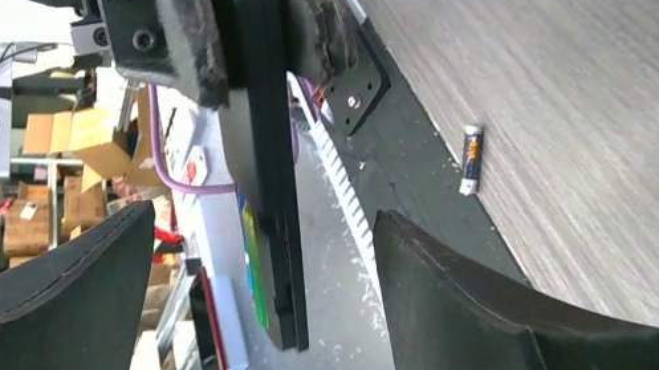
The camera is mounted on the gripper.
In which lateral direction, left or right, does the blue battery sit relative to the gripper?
right
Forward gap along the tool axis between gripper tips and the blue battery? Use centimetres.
12.3
